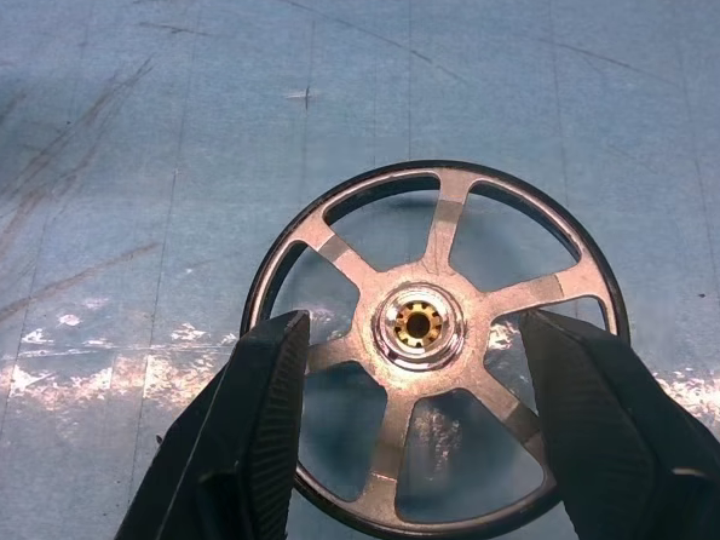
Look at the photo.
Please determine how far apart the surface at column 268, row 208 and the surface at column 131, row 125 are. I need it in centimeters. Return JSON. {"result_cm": 5.4}
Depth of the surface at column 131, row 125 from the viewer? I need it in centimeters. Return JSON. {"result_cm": 15.2}
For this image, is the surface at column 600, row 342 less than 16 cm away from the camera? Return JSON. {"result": true}
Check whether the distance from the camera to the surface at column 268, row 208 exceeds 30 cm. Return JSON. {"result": false}
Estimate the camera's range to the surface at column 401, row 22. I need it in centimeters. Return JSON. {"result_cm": 16.4}
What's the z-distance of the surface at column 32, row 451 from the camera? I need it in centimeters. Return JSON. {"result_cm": 12.6}
